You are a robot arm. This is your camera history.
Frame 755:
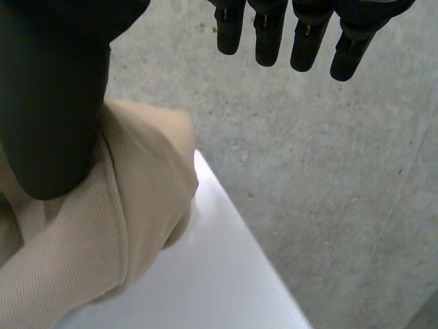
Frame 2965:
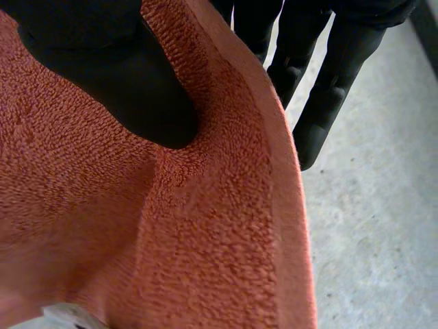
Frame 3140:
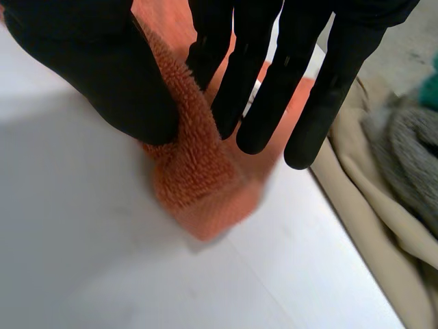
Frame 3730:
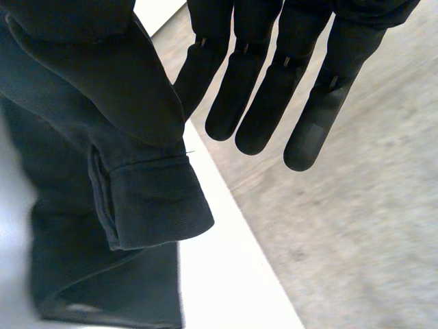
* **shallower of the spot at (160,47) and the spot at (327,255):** the spot at (327,255)
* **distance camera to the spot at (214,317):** 34 centimeters
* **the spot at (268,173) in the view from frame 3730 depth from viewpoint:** 65 centimeters
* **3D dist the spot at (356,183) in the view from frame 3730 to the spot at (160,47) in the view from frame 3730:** 70 centimeters
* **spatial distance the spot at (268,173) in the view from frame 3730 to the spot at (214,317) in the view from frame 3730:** 37 centimeters
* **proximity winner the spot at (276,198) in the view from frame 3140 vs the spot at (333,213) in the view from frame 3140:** the spot at (276,198) in the view from frame 3140
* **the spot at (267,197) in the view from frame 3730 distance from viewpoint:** 64 centimeters
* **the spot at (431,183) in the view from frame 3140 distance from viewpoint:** 17 centimeters
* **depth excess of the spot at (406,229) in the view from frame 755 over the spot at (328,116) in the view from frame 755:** 15 centimeters
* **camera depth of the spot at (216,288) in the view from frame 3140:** 11 centimeters
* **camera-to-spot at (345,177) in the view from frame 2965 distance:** 75 centimeters
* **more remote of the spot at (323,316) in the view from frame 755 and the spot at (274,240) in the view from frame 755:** the spot at (323,316) in the view from frame 755
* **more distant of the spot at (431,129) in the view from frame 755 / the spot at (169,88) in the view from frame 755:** the spot at (431,129) in the view from frame 755
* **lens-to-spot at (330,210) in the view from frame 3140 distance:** 19 centimeters
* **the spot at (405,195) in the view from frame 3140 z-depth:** 18 centimeters
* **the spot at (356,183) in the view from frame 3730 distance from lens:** 56 centimeters
